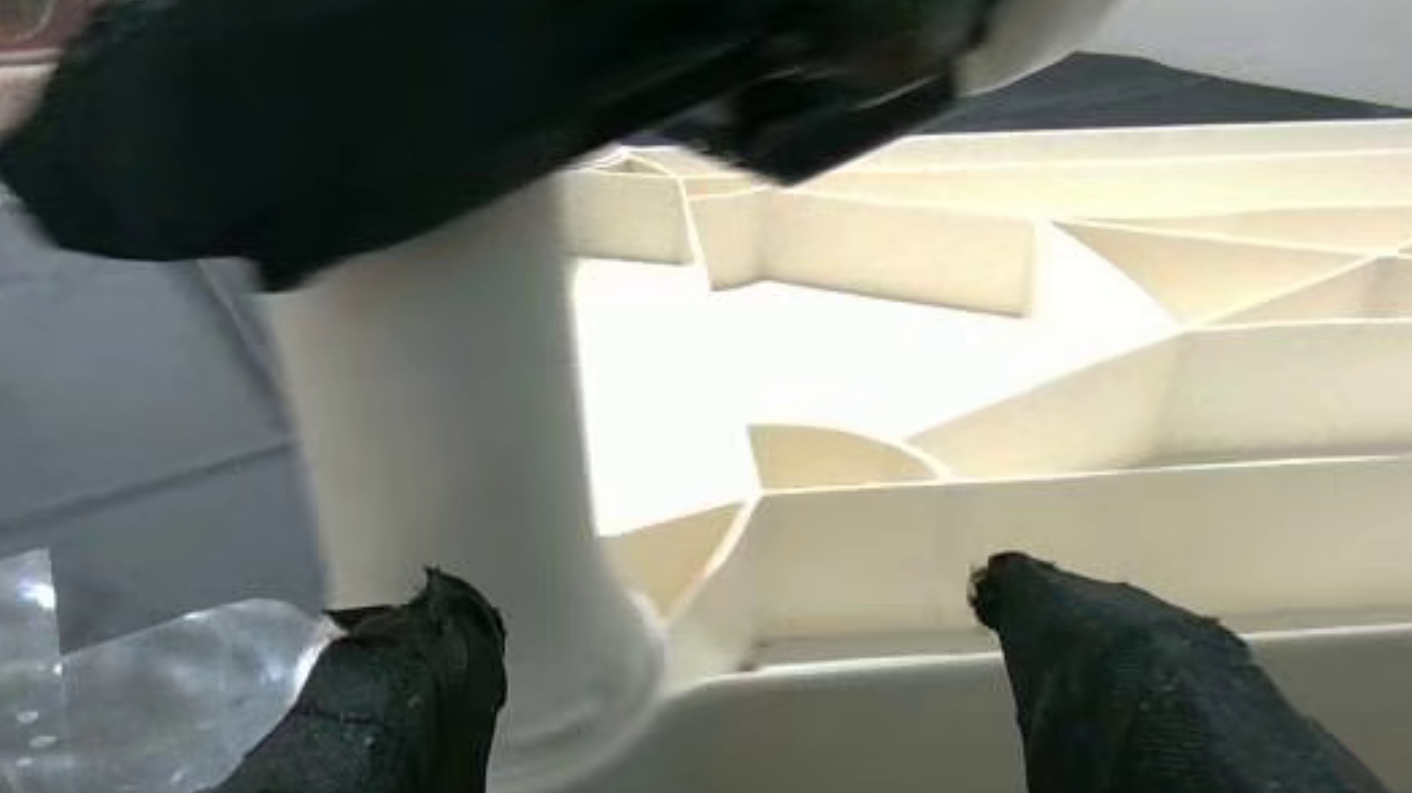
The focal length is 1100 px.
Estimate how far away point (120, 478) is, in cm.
29.6
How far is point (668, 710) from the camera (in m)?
0.158
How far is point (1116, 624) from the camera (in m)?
0.081
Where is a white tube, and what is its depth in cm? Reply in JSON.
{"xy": [427, 354], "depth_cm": 11.8}
